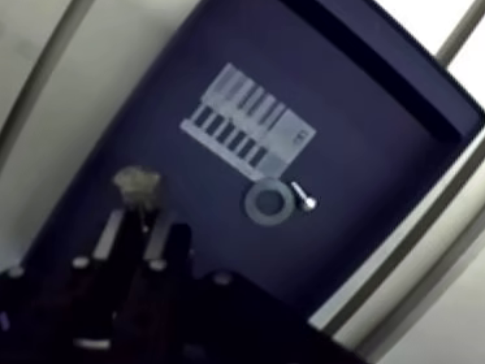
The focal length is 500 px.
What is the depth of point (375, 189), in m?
0.232
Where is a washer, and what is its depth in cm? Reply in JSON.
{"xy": [268, 185], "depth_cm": 22.7}
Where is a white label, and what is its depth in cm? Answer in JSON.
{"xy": [243, 125], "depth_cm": 21.9}
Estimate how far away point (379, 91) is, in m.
0.215
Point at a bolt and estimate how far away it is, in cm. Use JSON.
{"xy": [307, 202], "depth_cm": 22.7}
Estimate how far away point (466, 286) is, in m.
0.253
